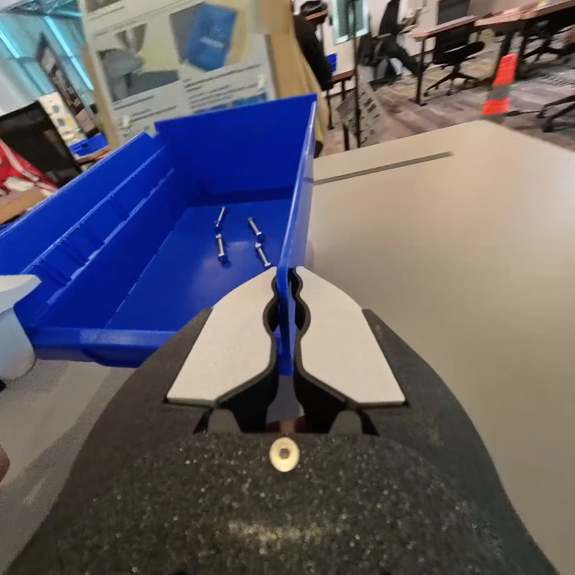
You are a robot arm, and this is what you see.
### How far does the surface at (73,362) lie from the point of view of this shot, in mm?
307 millimeters

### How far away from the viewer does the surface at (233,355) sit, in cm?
7.5 centimeters

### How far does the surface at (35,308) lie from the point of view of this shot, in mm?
182 millimeters

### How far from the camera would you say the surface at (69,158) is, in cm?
128.4 centimeters

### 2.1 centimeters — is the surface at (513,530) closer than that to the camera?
No

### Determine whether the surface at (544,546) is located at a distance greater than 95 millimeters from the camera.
Yes

